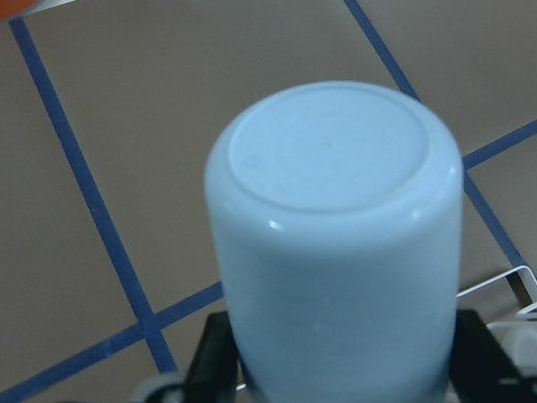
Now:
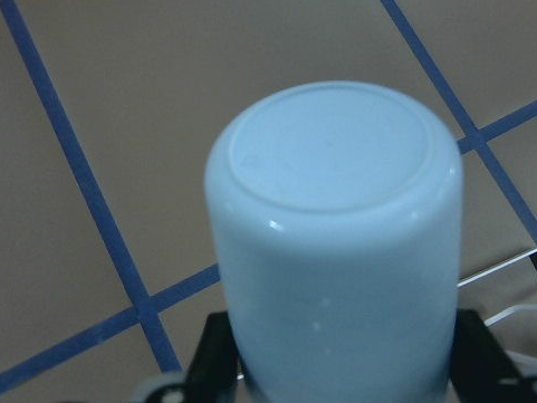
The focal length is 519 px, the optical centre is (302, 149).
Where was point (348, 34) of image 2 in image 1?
[339, 69]
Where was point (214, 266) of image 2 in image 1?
[214, 285]
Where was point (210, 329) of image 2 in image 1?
on the gripper
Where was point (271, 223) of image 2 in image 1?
moved
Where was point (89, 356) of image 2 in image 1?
[98, 369]
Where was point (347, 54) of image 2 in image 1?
hidden
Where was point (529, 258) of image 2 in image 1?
[506, 278]
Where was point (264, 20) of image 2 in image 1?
[261, 57]
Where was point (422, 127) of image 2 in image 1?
moved
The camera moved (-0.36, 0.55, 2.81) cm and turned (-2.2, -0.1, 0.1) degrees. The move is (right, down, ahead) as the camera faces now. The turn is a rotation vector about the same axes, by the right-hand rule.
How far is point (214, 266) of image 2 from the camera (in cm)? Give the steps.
In image 1: (214, 285)
Lens distortion: small
With the camera's turn undone = (214, 285) rotated by (2.2, 0.1, -0.1) degrees = (216, 264)
Shift in x = 216 - 214 = 2 px, too small to triangulate
Depth: about 30.3 cm
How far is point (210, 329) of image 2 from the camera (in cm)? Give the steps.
In image 1: it moves with the camera, so can't triangulate
Depth: about 14.2 cm
